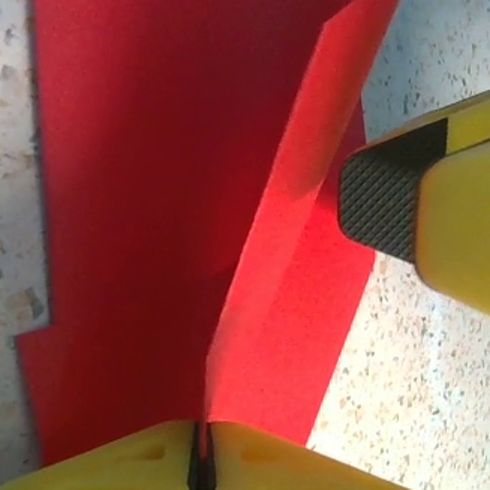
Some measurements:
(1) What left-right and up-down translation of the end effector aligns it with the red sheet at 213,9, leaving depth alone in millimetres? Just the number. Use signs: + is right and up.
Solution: [1, 61]
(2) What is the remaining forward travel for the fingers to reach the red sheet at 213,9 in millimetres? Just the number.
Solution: 47
